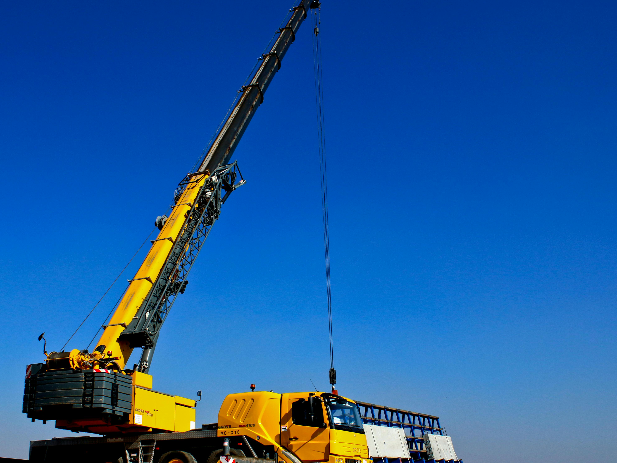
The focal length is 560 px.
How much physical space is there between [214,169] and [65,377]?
9434 mm

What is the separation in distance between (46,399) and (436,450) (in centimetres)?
1888

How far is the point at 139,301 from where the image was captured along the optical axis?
626 inches

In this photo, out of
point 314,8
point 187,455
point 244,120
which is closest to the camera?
point 187,455

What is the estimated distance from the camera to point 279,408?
47.3ft

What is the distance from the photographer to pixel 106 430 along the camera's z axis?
14.4 metres

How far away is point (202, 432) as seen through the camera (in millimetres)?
13803

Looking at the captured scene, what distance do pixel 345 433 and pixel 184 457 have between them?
4.05 metres

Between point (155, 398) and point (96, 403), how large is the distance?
2166 millimetres

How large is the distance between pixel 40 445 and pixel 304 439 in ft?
24.4

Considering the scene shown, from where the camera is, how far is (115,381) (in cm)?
1348

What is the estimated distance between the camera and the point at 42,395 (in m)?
13.2

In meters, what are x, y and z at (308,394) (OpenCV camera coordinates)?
(0.00, 4.18, 14.21)

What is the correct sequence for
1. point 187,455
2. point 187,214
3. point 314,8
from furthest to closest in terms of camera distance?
1. point 314,8
2. point 187,214
3. point 187,455

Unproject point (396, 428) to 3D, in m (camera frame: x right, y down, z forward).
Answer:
(3.55, 8.01, 22.61)

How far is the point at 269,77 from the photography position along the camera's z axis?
24.0 meters

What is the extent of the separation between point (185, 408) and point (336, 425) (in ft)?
15.0

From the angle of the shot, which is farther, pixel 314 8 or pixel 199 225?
pixel 314 8

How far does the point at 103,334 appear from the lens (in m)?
15.2

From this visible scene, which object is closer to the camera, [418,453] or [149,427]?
[149,427]

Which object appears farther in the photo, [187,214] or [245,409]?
[187,214]

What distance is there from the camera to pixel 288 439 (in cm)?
1389

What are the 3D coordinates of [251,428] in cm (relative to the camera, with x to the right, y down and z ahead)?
(-148, 506, 1420)
